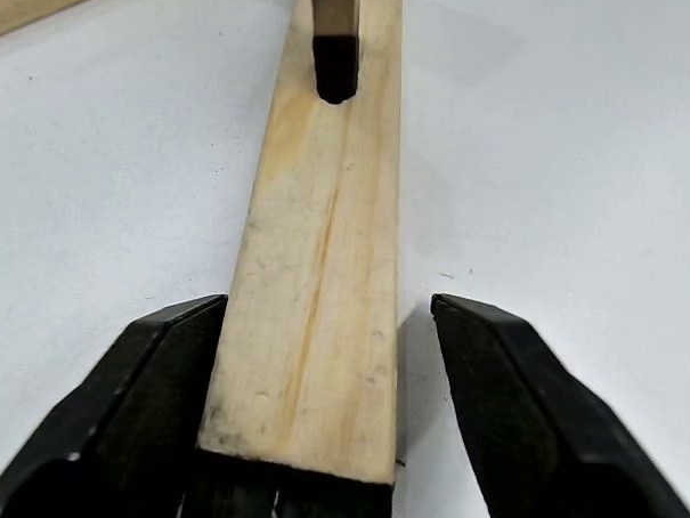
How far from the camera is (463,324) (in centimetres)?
7.9

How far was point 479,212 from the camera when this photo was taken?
0.116m

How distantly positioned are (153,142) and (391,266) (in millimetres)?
100

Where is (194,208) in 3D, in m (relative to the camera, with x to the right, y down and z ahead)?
(-0.051, -0.017, 0.117)

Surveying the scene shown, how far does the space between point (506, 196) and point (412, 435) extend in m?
0.082

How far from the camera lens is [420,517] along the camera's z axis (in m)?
0.079

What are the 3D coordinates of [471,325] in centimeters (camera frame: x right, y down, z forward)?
(2.8, 1.5, 7.6)

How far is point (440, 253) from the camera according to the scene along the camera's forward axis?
0.110 m

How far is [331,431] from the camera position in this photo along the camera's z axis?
67 mm

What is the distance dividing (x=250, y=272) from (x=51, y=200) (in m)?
0.086

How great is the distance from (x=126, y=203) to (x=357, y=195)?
0.080 meters

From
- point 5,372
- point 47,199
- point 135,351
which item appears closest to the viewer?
point 135,351

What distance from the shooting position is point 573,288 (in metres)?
0.108

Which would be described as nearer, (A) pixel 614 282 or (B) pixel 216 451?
(B) pixel 216 451

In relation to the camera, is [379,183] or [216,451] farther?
[379,183]

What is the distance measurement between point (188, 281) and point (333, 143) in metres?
0.061

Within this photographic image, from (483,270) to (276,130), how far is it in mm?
75

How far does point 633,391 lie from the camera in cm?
9.7

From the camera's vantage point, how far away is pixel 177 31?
15.1 centimetres

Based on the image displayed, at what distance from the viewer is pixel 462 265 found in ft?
0.359

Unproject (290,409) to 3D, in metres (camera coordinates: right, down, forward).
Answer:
(-0.011, 0.031, 0.069)

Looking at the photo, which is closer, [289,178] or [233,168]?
[289,178]

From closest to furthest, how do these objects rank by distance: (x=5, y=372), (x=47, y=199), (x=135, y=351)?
1. (x=135, y=351)
2. (x=5, y=372)
3. (x=47, y=199)
